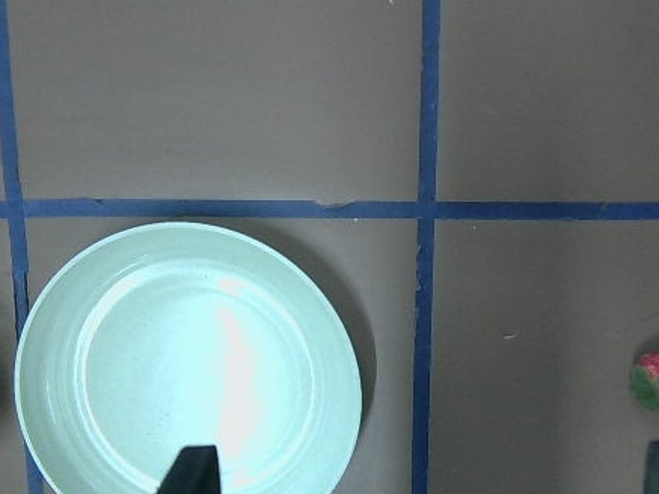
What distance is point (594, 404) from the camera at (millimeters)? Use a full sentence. The estimated depth of point (594, 404) from the camera is 406 mm.
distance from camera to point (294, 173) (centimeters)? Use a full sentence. From the lens, point (294, 173) is about 40.7 cm away.
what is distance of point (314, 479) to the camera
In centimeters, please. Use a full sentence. The z-distance from the camera to point (314, 479) is 41.0 cm.
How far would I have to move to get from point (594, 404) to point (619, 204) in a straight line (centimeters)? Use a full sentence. The real-world distance between point (594, 404) and point (619, 204) is approximately 11.9 cm.
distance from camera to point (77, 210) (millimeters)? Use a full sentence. Relative to the camera, point (77, 210) sits at a depth of 423 mm.
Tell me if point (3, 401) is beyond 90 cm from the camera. no
